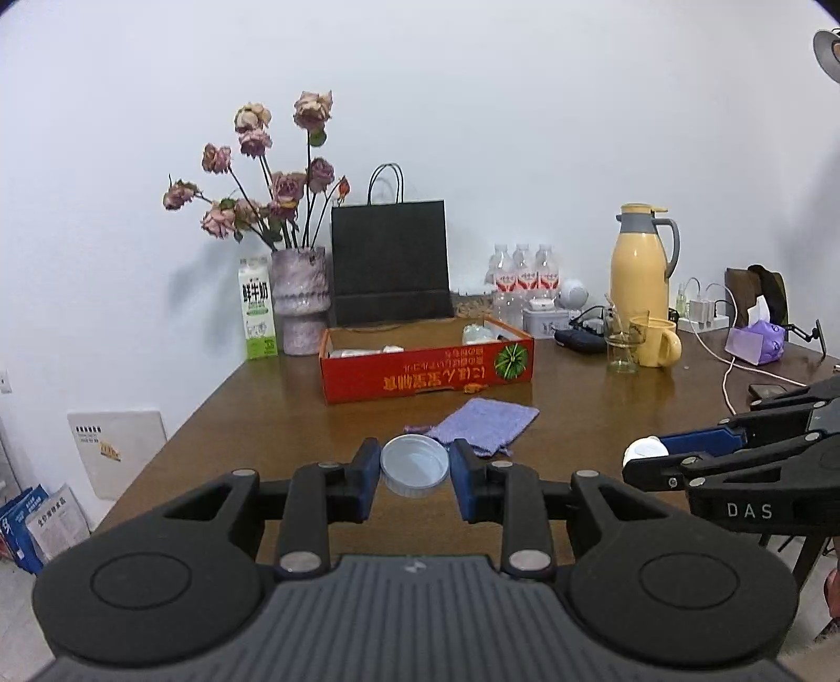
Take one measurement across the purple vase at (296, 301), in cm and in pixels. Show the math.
Physical span ≈ 12.9 cm
Edges: (273, 304), (330, 298)
Apparent span = √((330 - 273)² + (304 - 298)²) = 57 px
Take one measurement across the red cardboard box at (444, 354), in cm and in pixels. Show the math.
Physical span ≈ 32.2 cm
Edges: (321, 367), (533, 346)
Apparent span = √((533 - 321)² + (367 - 346)²) = 213 px
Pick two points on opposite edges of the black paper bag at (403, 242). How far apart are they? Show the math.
Physical span ≈ 24.7 cm
Edges: (332, 248), (445, 239)
Apparent span = √((445 - 332)² + (248 - 239)²) = 113 px
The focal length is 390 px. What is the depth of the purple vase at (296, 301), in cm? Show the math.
Distance from the camera = focal length × physical span / apparent span = 390 × 12.9 / 57 = 88.3 cm
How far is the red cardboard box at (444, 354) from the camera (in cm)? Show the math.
Distance from the camera = focal length × physical span / apparent span = 390 × 32.2 / 213 = 59.0 cm
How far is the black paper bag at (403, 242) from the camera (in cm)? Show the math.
Distance from the camera = focal length × physical span / apparent span = 390 × 24.7 / 113 = 85.2 cm
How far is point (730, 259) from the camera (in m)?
1.06
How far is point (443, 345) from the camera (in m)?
0.80
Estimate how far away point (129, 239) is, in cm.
83.6
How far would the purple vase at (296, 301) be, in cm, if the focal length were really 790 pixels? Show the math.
Distance from the camera = focal length × physical span / apparent span = 790 × 12.9 / 57 = 178.8 cm
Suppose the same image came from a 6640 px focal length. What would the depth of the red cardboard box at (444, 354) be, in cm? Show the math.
Distance from the camera = focal length × physical span / apparent span = 6640 × 32.2 / 213 = 1003.8 cm
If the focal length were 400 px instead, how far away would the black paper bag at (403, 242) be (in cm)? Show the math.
Distance from the camera = focal length × physical span / apparent span = 400 × 24.7 / 113 = 87.4 cm
